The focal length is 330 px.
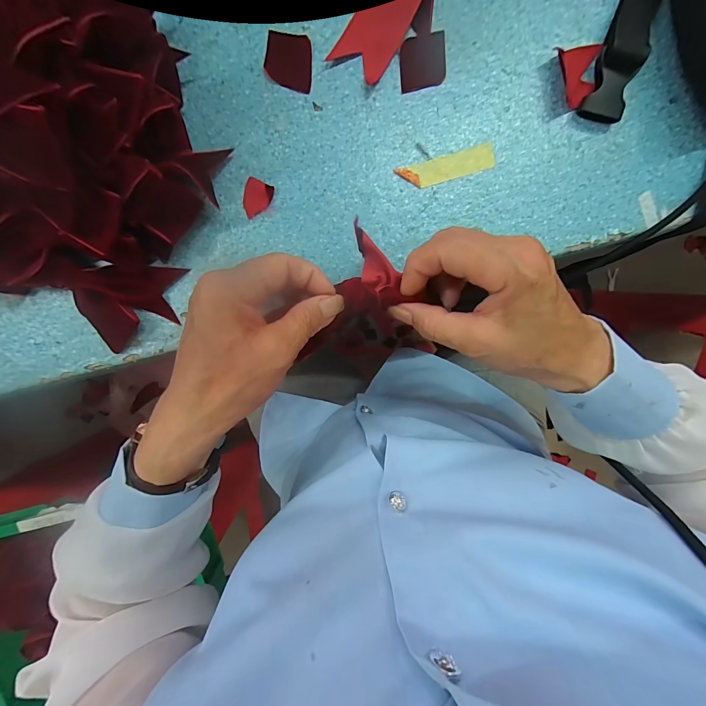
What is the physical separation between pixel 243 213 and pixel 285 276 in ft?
0.335

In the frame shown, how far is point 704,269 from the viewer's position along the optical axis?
0.978m

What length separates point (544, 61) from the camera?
0.795 ft

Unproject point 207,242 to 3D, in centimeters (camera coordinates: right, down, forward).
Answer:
(-11.3, -8.5, 26.0)

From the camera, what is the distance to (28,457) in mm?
1092

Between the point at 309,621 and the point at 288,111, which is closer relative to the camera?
the point at 309,621

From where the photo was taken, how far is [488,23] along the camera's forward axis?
0.790 ft

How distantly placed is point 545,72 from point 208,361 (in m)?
0.304

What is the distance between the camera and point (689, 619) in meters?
0.127

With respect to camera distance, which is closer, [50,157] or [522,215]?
[50,157]

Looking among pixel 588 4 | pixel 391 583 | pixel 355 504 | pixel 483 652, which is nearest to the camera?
pixel 483 652

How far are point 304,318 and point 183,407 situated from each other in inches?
3.12

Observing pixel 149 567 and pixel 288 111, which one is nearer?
pixel 149 567

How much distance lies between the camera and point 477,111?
24.7cm

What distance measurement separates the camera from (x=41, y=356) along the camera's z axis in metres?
0.272

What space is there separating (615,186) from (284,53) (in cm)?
26.3

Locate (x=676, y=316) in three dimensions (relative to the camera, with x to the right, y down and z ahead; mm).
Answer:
(647, -72, 666)

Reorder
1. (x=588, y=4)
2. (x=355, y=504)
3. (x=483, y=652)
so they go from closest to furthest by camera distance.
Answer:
1. (x=483, y=652)
2. (x=355, y=504)
3. (x=588, y=4)

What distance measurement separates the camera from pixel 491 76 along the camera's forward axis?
24.4cm

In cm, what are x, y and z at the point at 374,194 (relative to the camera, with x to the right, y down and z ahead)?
(1.7, -12.0, 25.5)

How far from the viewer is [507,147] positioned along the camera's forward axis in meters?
0.251

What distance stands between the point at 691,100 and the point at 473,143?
0.155 meters

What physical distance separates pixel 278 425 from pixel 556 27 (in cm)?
43.1
